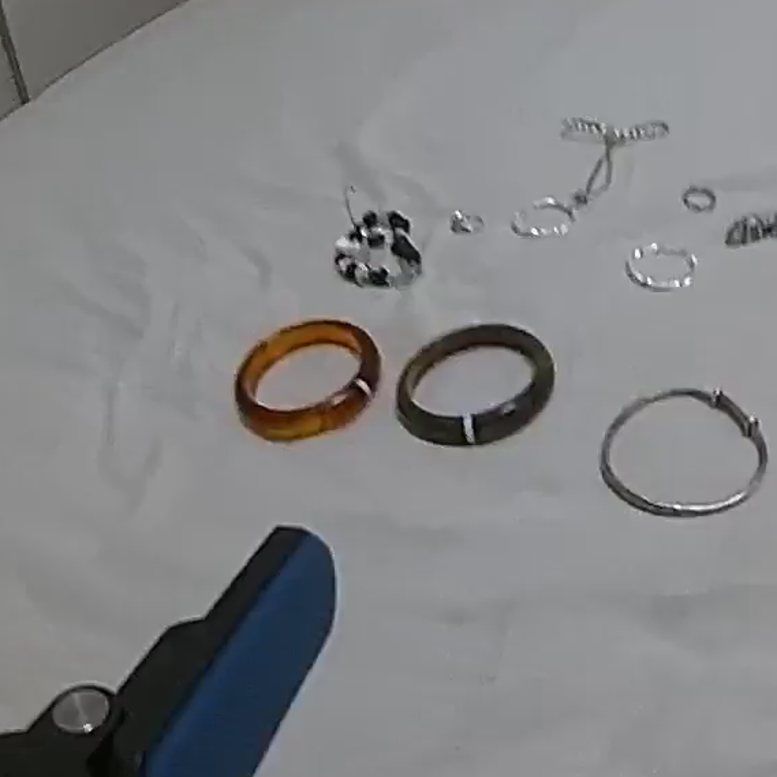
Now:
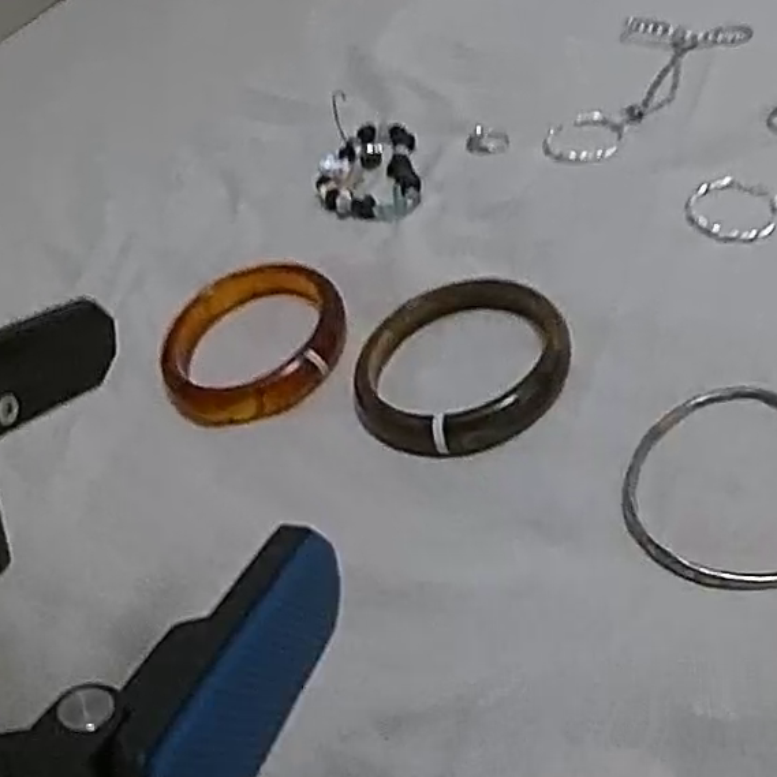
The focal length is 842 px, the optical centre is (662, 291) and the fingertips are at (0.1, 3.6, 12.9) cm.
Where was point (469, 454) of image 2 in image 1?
[487, 442]
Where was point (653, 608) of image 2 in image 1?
[626, 533]
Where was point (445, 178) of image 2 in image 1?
[438, 252]
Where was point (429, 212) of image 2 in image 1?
[430, 279]
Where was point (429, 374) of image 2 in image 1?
[450, 392]
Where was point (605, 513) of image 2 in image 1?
[588, 473]
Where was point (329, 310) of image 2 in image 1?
[367, 353]
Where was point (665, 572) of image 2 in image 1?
[633, 508]
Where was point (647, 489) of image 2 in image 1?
[617, 456]
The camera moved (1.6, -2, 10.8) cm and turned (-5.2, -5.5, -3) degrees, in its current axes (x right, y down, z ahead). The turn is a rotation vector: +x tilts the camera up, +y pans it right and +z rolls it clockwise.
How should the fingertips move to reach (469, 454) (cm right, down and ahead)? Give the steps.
Same point in image 1: (487, 442)
Lens distortion: small
Without the rotation = (487, 442) rotated by (5.2, 5.5, 3) degrees = (566, 355)
Shift in y = 355 - 454 = -99 px
Pixels from centre = 355 - 291 = 64 px
Depth = (focal length * move down - pixels from centre * move ahead) / shift = (842 * (-2) - 64 * 10.8) / (-99) = (-1684 - 691.2) / (-99) = -2375.2 / (-99) = 24.0 cm
Right of the camera: about -5.7 cm
Down from the camera: about 4.8 cm
From the fingertips = (right, down, depth) - fingertips = (-5.7, 4.8, 24.0) - (0.1, 3.6, 12.9) = (-5.8, 1.2, 11.1) cm
Would the fingertips close on that exact spot? no
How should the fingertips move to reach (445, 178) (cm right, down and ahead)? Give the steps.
Same point in image 1: (438, 252)
Lens distortion: small
Without the rotation = (438, 252) rotated by (5.2, 5.5, 3) degrees = (525, 167)
Shift in x = 525 - 445 = 80 px
Pixels from centre = 525 - 662 = -137 px
Depth = (focal length * move right - pixels from centre * move ahead) / shift = (842 * 1.6 - (-137) * 10.8) / 80 = (1347.2 - (-1479.6)) / 80 = 2826.8 / 80 = 35.3 cm
Right of the camera: about -9.4 cm
Down from the camera: about -4.9 cm
From the fingertips = (right, down, depth) - fingertips = (-9.4, -4.9, 35.3) - (0.1, 3.6, 12.9) = (-9.5, -8.5, 22.4) cm
Would the fingertips close on that exact spot? no
